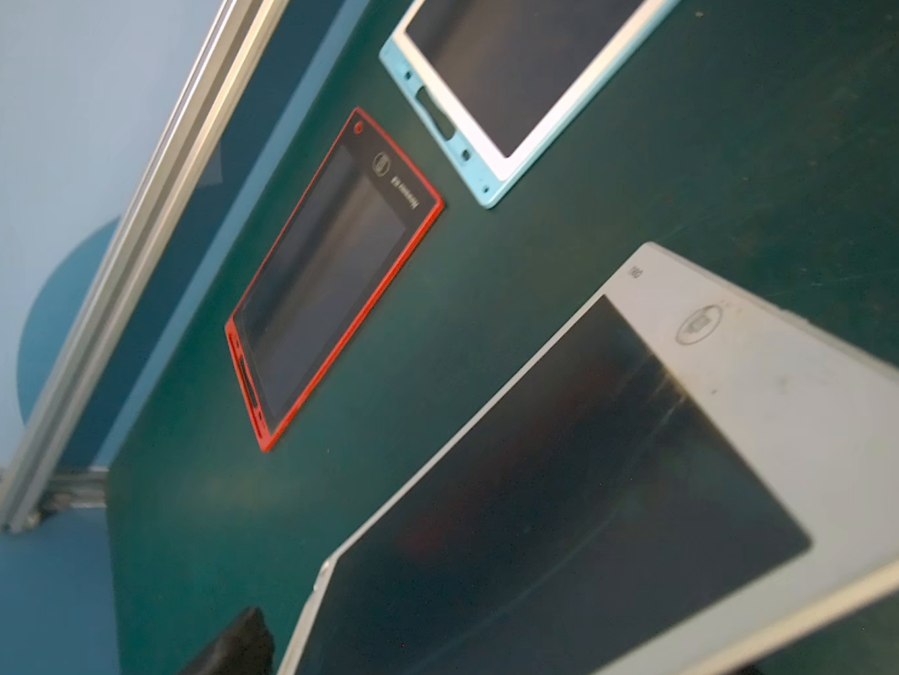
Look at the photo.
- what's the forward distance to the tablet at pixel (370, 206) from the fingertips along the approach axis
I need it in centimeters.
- 26.2 cm
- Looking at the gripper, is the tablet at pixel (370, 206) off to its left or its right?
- left
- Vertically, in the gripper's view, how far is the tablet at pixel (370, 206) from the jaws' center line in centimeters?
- 3.7 cm up
